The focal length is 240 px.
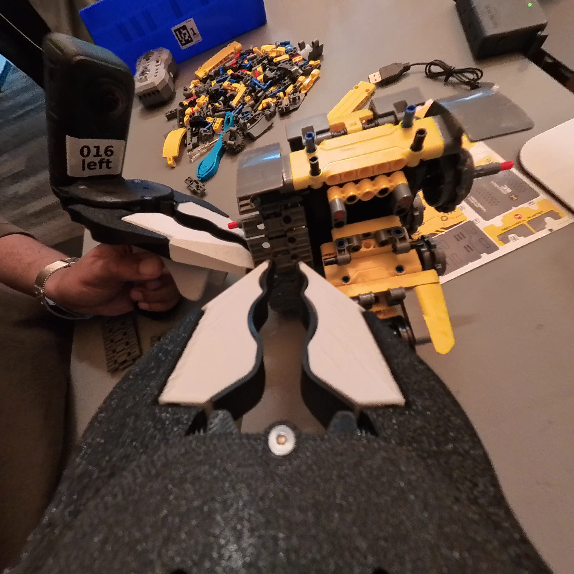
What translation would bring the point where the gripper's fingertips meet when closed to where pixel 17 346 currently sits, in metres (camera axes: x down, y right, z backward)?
(0.071, -0.258, -0.078)

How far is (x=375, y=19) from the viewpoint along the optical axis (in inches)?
13.84

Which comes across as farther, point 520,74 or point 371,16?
point 371,16

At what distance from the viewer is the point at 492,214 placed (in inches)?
8.44

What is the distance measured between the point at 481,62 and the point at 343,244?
331mm

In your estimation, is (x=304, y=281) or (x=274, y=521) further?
(x=304, y=281)

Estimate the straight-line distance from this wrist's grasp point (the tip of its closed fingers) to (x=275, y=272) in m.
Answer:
0.010

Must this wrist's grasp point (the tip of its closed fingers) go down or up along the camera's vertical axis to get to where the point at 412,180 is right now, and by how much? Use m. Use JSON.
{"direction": "up", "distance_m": 0.044}

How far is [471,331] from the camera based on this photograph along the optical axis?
7.37 inches

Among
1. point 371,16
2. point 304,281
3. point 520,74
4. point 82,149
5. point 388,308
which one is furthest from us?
point 371,16

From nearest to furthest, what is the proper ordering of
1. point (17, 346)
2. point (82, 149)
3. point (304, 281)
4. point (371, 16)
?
point (304, 281) → point (82, 149) → point (17, 346) → point (371, 16)

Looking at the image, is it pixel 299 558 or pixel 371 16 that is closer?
pixel 299 558

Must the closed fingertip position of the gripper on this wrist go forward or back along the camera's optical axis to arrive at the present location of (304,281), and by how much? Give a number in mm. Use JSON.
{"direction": "back", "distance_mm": 35}

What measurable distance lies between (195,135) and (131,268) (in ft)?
0.888

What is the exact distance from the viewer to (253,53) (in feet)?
1.278

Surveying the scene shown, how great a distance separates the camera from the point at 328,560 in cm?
3.8

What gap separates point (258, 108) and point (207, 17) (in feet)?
0.704

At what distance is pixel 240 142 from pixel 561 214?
0.335 m

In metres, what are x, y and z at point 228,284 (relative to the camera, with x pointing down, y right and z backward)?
(-0.003, -0.062, -0.254)

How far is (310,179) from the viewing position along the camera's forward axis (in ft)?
0.396

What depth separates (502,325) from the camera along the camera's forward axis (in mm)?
184

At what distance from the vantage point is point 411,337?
0.418 ft

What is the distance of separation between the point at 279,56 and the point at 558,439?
535mm

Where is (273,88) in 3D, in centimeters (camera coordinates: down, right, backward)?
(-28.3, -1.9, -34.4)

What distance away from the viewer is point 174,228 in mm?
162

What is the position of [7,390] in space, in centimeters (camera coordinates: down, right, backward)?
(9.2, -24.7, -21.3)

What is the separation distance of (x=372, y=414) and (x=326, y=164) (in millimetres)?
112
